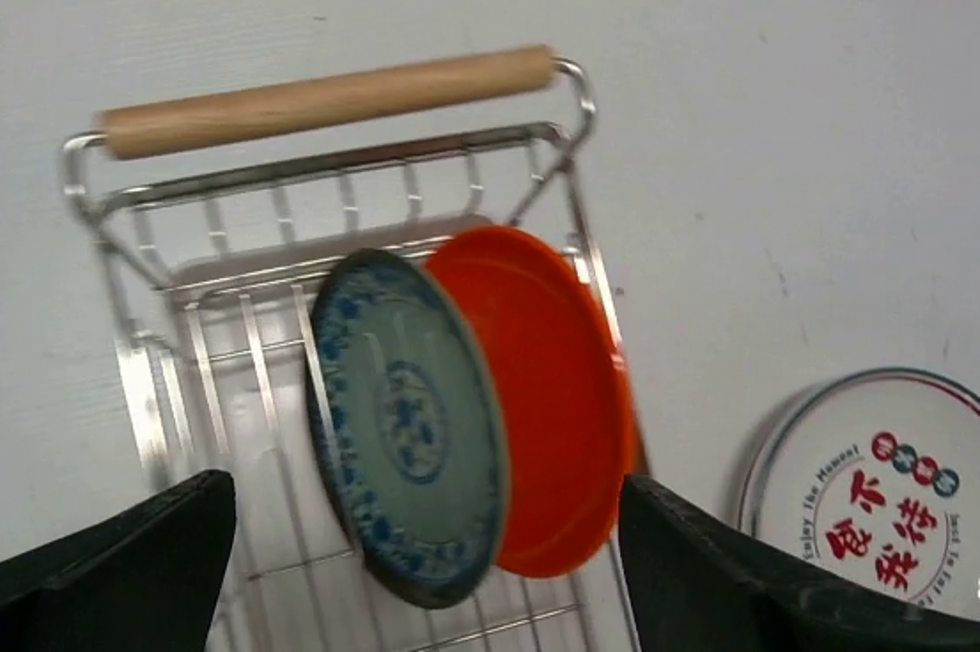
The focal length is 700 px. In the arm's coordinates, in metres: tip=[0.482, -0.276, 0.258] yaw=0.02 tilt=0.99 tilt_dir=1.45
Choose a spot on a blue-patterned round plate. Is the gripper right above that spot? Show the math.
Blue-patterned round plate: at (419, 482)
Where the gripper would land: (357, 480)
Error right in the image ≈ 0.024 m
Error up in the image ≈ -0.001 m
Image right, in the arm's axes = (cos(yaw), sin(yaw)) = (cos(0.02), sin(0.02)) = (1.000, 0.020)
Image up, in the arm's axes = (-sin(yaw), cos(yaw)) = (-0.020, 1.000)
Move = error right × image right + error up × image up = 0.024 × (1.000, 0.020) + (-0.001) × (-0.020, 1.000) = (0.024, -0.001) m
New position = tip + move = (0.482, -0.276) + (0.024, -0.001) = (0.506, -0.277) m
Distance to move = √(0.024² + (-0.001)²) = 0.024 m
Lined up (within 0.02 m)? 0.024 ≥ 0.02, so no
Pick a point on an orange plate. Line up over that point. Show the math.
Orange plate: at (553, 355)
Where the gripper would land: (357, 480)
Error right in the image ≈ 0.067 m
Error up in the image ≈ 0.049 m
Image right, in the arm's axes = (cos(yaw), sin(yaw)) = (cos(0.02), sin(0.02)) = (1.000, 0.020)
Image up, in the arm's axes = (-sin(yaw), cos(yaw)) = (-0.020, 1.000)
Move = error right × image right + error up × image up = 0.067 × (1.000, 0.020) + 0.049 × (-0.020, 1.000) = (0.066, 0.050) m
New position = tip + move = (0.482, -0.276) + (0.066, 0.050) = (0.548, -0.226) m
Distance to move = √(0.066² + 0.050²) = 0.083 m
Lined up already (within 0.02 m)? 0.083 ≥ 0.02, so no
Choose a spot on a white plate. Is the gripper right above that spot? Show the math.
White plate: at (888, 482)
Where the gripper would land: (357, 480)
Error right in the image ≈ 0.328 m
Error up in the image ≈ -0.003 m
Image right, in the arm's axes = (cos(yaw), sin(yaw)) = (cos(0.02), sin(0.02)) = (1.000, 0.020)
Image up, in the arm's axes = (-sin(yaw), cos(yaw)) = (-0.020, 1.000)
Move = error right × image right + error up × image up = 0.328 × (1.000, 0.020) + (-0.003) × (-0.020, 1.000) = (0.328, 0.004) m
New position = tip + move = (0.482, -0.276) + (0.328, 0.004) = (0.810, -0.272) m
Distance to move = √(0.328² + 0.004²) = 0.328 m
Lined up (within 0.02 m)? 0.328 ≥ 0.02, so no
